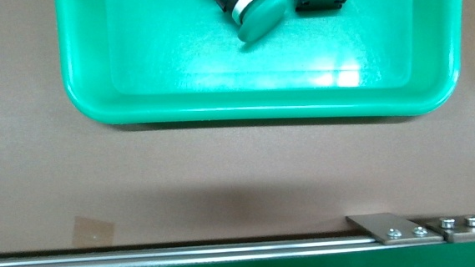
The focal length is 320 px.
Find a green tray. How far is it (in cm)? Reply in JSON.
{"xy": [151, 51], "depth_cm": 22.3}
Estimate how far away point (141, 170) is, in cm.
23.2
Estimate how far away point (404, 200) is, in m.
0.240
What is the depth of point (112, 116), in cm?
20.4
